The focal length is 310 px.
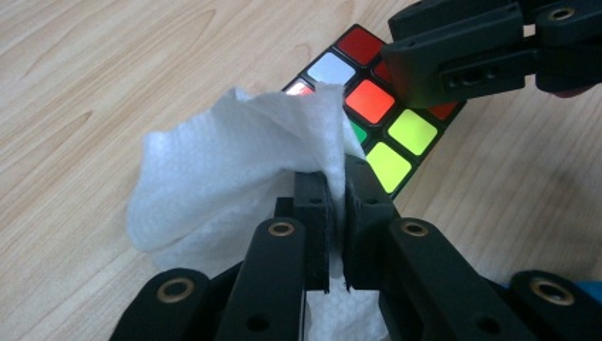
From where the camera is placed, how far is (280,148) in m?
0.083

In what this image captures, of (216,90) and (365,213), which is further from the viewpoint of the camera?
(216,90)

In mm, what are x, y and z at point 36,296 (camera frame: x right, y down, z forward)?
(-117, 55, 135)

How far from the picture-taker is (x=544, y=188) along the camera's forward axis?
167mm

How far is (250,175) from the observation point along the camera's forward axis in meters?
0.087

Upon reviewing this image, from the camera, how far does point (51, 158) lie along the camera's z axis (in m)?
0.158

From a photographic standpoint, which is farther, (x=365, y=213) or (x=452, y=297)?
(x=365, y=213)

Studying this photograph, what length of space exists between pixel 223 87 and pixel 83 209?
0.096 metres

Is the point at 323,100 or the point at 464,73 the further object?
the point at 464,73

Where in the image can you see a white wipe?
[227, 171]

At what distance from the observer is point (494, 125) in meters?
0.180

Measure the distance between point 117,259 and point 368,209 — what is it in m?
0.132

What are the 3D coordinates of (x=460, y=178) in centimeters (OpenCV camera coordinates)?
(8.7, 0.4, 16.7)

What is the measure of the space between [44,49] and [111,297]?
0.498 ft

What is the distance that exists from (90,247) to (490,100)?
9.14 inches

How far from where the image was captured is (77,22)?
0.621 ft

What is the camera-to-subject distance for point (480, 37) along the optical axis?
8.8cm

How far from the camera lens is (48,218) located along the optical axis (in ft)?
0.484
